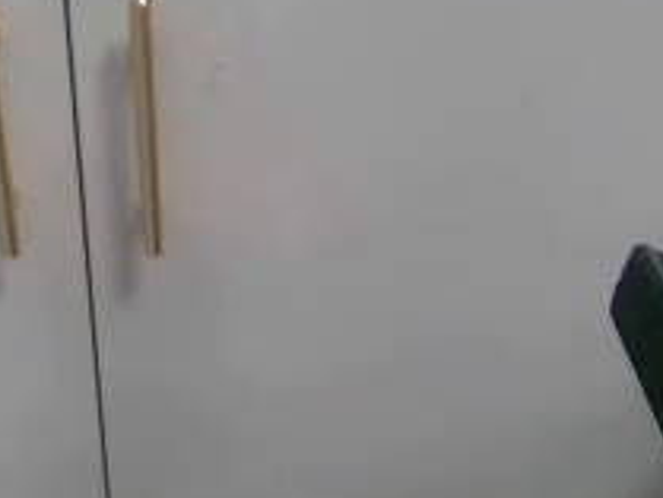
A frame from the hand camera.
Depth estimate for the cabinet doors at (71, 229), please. The depth of the cabinet doors at (71, 229) is 21.7 inches.
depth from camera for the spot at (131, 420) The spot at (131, 420) is at a depth of 24.7 inches.
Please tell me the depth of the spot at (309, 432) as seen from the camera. The distance between the lens and the spot at (309, 432) is 25.7 inches.
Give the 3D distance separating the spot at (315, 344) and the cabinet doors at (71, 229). From the spot at (315, 344) to the cabinet doors at (71, 229) it is 6.3 inches.
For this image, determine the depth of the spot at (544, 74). The camera sees the spot at (544, 74) at a depth of 21.5 inches.
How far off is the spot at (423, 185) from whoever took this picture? The spot at (423, 185) has a depth from the camera of 22.4 inches.
